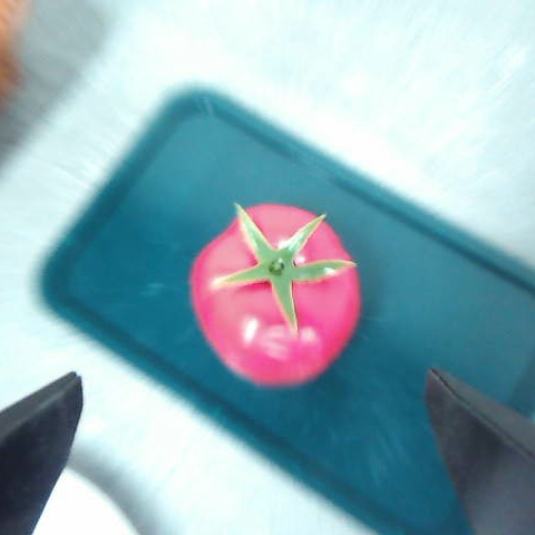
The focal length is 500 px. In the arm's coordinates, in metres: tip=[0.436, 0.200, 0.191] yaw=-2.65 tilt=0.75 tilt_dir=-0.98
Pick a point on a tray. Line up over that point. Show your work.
Tray: at (446, 336)
Where the gripper would land: (277, 426)
Error right in the image ≈ 0.091 m
Error up in the image ≈ 0.047 m
Image right, in the arm's axes = (cos(yaw), sin(yaw)) = (cos(-2.65), sin(-2.65)) = (-0.882, -0.472)
Image up, in the arm's axes = (-sin(yaw), cos(yaw)) = (0.472, -0.882)
Move = error right × image right + error up × image up = 0.091 × (-0.882, -0.472) + 0.047 × (0.472, -0.882) = (-0.058, -0.084) m
New position = tip + move = (0.436, 0.200) + (-0.058, -0.084) = (0.378, 0.116) m
Length of the move = √((-0.058)² + (-0.084)²) = 0.102 m
Lined up before the move (within 0.02 m)? 0.102 ≥ 0.02, so no
